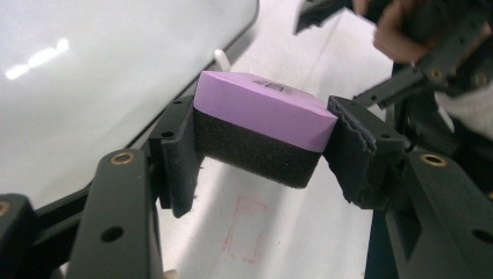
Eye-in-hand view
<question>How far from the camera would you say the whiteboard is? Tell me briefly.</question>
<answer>The whiteboard sits 136mm from the camera.</answer>
